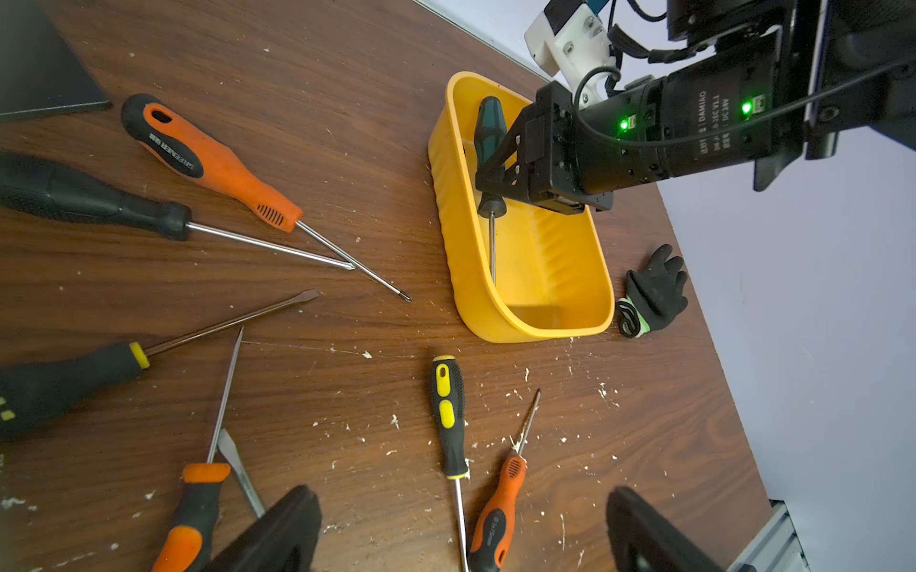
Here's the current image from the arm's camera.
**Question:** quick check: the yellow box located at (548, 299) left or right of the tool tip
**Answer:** Right.

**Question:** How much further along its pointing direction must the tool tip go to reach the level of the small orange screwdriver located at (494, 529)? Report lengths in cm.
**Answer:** 7.6 centimeters.

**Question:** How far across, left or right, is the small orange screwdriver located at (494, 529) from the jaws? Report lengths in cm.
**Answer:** Right 2.5 centimeters.

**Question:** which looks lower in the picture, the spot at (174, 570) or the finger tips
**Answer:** The spot at (174, 570).

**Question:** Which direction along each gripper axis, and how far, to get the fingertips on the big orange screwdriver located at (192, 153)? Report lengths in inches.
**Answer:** Left 6.3 inches, up 3.1 inches and forward 5.9 inches.

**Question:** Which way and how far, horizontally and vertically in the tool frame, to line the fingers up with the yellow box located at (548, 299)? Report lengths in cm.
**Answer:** Right 10.3 centimeters and down 6.9 centimeters.

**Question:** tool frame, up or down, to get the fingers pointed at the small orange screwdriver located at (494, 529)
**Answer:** Down.

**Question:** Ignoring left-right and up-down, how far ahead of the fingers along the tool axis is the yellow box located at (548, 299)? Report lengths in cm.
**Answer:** 27.0 centimeters.

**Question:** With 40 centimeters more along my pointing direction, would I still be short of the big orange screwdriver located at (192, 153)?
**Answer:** No.

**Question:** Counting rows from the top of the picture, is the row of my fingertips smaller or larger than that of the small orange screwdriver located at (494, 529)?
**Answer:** Smaller.

